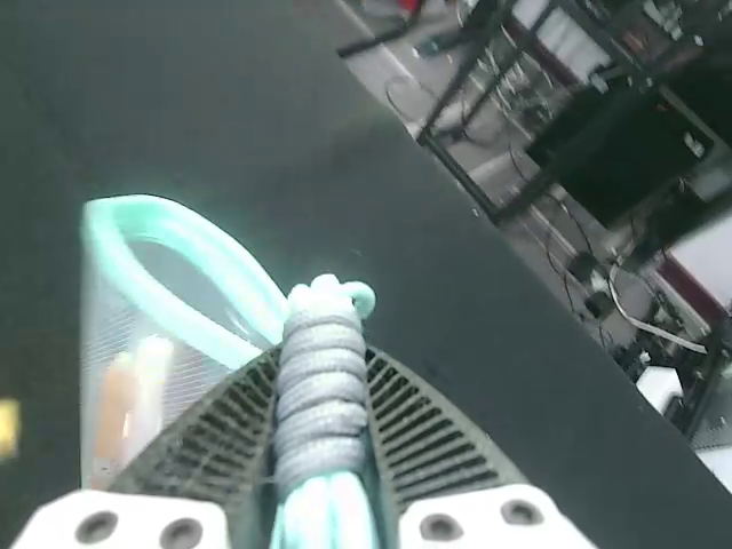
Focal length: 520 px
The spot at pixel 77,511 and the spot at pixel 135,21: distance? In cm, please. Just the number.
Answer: 54.1
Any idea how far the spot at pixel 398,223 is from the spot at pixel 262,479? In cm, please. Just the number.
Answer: 41.7
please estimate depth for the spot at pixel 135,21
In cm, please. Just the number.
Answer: 50.6
